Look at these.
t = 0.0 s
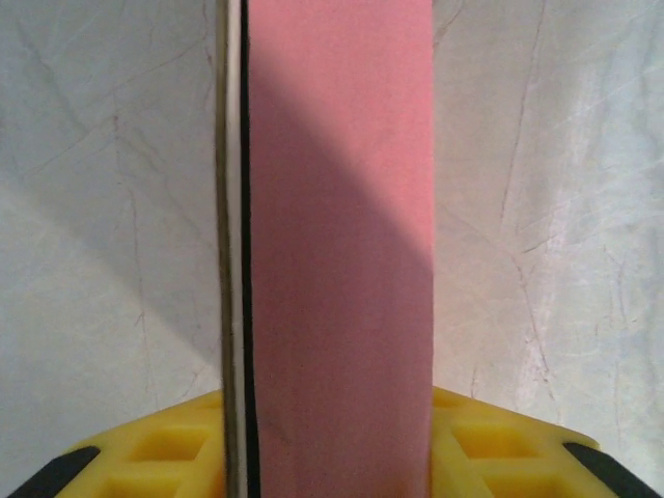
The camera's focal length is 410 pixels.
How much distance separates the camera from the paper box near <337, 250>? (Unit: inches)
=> ~2.2 in.
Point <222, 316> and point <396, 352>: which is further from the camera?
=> Point <222, 316>.
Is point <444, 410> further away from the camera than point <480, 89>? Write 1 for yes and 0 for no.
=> 0
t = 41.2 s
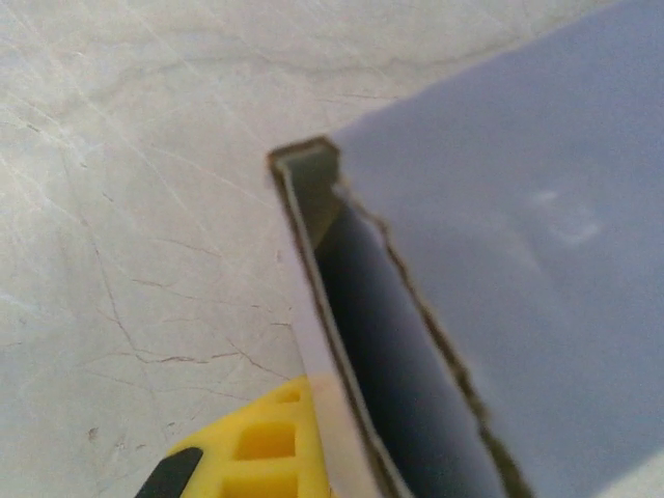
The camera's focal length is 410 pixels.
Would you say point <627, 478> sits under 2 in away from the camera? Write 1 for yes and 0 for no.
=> 0
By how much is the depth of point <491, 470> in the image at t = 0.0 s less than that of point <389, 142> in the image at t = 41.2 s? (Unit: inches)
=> 4.5 in.
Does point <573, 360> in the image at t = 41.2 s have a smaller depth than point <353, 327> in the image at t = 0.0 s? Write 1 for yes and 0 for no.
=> 0
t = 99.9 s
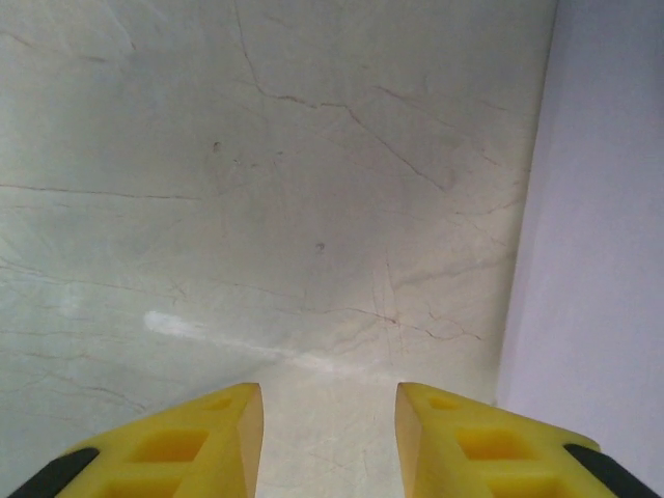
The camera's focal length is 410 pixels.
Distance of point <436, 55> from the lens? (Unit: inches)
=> ~6.8 in.
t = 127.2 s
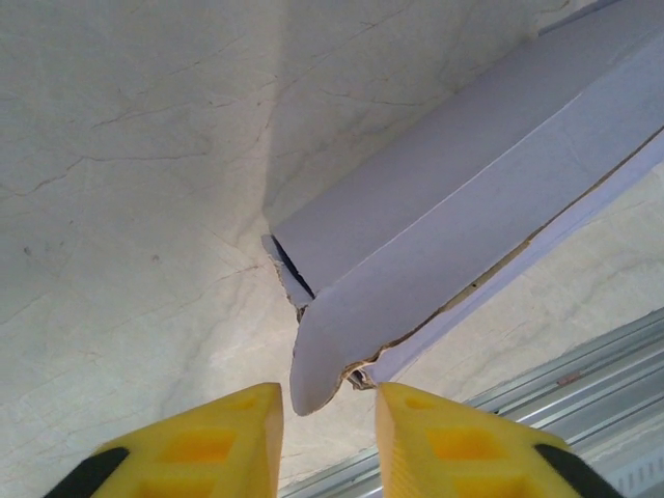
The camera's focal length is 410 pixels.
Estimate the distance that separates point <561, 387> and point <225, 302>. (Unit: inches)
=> ~10.3 in.
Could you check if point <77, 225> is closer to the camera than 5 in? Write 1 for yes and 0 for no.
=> 0
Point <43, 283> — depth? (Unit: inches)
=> ~8.2 in.
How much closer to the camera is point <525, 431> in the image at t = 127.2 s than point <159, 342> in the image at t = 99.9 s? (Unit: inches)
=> 4.3 in.
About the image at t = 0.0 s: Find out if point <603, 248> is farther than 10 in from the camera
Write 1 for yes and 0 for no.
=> 0
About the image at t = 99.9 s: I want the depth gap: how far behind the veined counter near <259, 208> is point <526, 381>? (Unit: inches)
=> ~2.2 in.
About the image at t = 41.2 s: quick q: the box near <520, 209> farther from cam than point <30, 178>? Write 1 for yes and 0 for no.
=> 1
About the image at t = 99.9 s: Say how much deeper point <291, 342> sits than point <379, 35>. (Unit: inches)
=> ~1.0 in.
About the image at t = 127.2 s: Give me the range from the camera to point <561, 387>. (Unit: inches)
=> ~12.2 in.
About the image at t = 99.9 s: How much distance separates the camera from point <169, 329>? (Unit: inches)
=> ~7.0 in.
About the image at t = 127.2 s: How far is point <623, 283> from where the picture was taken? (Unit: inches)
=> ~12.0 in.
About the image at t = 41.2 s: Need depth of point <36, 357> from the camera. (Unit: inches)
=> ~5.5 in.
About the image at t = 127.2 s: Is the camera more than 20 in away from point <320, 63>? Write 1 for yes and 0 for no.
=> 0
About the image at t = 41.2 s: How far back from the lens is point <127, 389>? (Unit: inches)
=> ~5.5 in.
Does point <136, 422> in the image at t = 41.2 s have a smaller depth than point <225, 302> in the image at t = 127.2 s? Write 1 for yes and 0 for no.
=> 1
